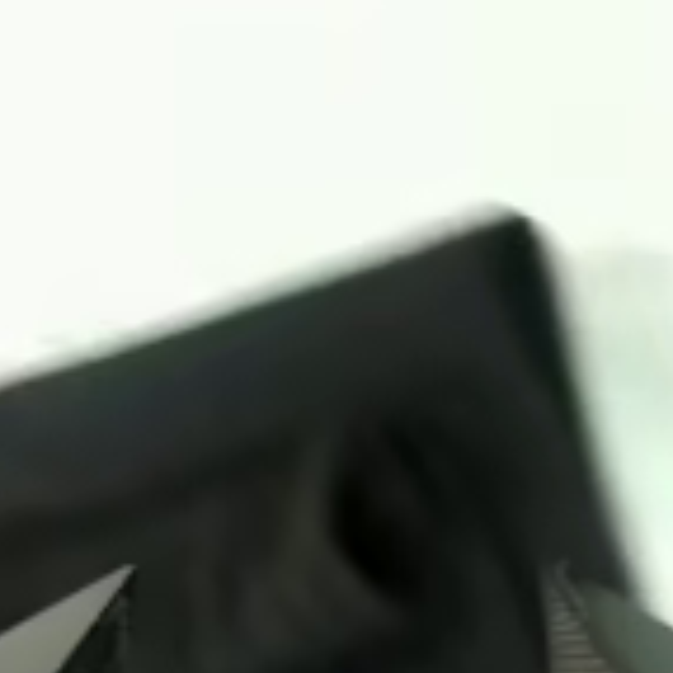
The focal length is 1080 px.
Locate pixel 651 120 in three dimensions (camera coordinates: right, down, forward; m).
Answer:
(0.053, -0.036, 0.182)

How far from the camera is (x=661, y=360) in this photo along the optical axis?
0.193 meters

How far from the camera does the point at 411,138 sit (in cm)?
21.5

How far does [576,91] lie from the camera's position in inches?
7.46

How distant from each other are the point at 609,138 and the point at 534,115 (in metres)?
0.015

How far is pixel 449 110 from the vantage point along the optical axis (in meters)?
0.207

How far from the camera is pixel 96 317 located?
0.303 meters

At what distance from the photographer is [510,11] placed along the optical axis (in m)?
0.194

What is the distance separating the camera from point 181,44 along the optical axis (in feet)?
0.818

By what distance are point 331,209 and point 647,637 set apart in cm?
11.5

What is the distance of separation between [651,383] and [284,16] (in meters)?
0.106

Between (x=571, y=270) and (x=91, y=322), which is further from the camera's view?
(x=91, y=322)

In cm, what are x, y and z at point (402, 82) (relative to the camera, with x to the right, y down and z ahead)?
(1.3, -5.0, 21.3)

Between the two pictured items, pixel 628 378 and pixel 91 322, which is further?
pixel 91 322

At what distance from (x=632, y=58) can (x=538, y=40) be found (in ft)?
0.059

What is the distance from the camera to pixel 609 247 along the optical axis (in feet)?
0.635

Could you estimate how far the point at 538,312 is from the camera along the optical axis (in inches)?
8.13

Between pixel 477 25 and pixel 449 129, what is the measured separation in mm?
20

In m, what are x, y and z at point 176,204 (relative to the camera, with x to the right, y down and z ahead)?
(-0.039, -0.032, 0.265)

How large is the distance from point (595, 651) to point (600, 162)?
83 millimetres
